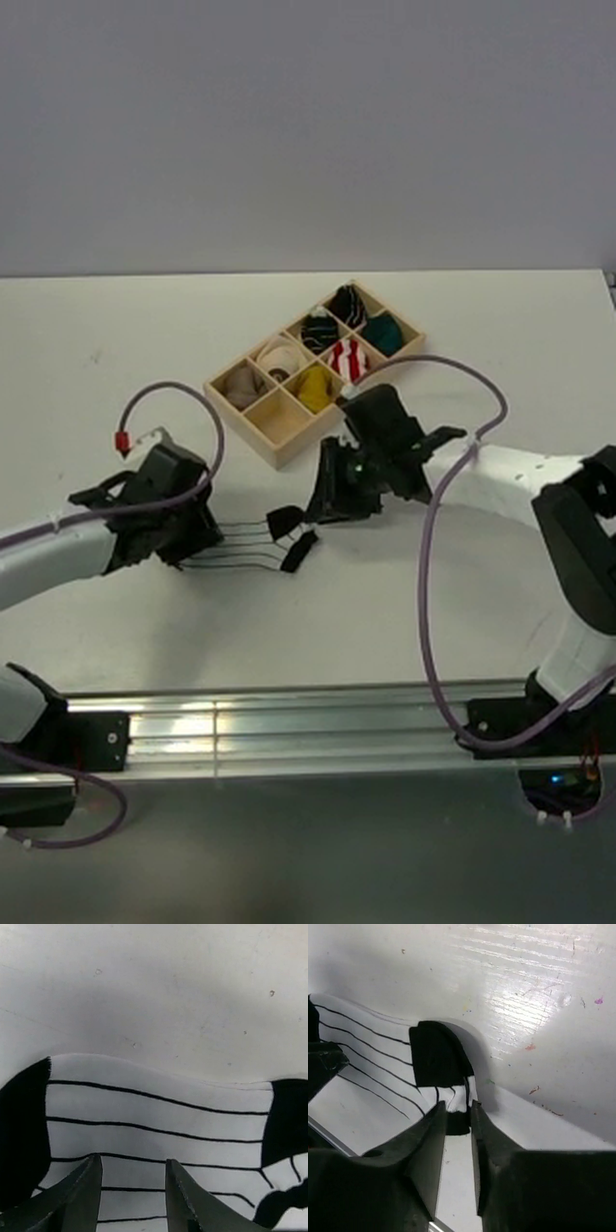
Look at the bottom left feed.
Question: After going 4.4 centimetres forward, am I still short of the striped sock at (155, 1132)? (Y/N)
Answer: N

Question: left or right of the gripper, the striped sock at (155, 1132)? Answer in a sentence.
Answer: With the gripper as reference, the striped sock at (155, 1132) sits to the right.

